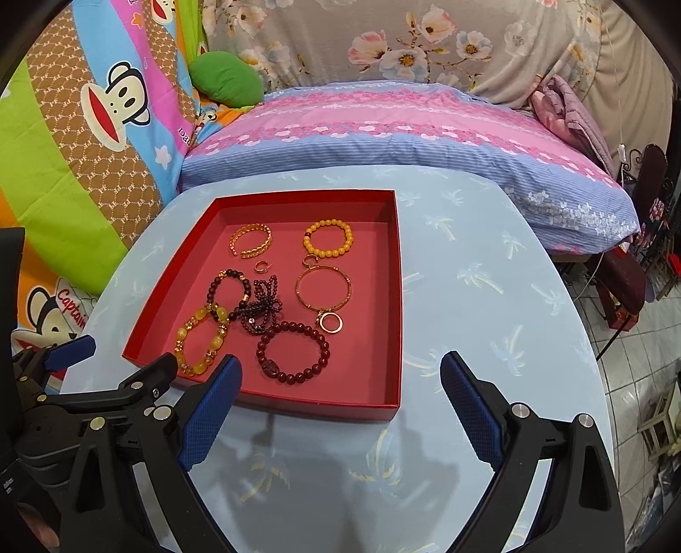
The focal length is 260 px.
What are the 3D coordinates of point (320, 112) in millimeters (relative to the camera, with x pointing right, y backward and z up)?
(-61, -644, 502)

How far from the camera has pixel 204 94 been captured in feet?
2.240

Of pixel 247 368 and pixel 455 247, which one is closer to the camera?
pixel 247 368

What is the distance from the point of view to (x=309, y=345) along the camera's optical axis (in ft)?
0.750

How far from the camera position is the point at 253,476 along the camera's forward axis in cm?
15.6

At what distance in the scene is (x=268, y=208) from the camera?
12.95 inches

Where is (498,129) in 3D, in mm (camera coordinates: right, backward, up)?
(462, -574, 463)

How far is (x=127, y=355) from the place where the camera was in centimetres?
18.0

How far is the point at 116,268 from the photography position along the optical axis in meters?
0.344

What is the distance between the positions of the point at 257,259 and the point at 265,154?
312 millimetres

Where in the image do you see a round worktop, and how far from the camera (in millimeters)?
(489,297), 244 millimeters

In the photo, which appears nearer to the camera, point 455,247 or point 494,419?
point 494,419

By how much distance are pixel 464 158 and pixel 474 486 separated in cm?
52.9

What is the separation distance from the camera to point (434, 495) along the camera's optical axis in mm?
137

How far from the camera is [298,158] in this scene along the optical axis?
0.492 metres

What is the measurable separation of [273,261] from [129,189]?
362mm

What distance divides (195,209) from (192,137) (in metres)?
0.332

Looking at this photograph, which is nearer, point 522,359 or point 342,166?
point 522,359
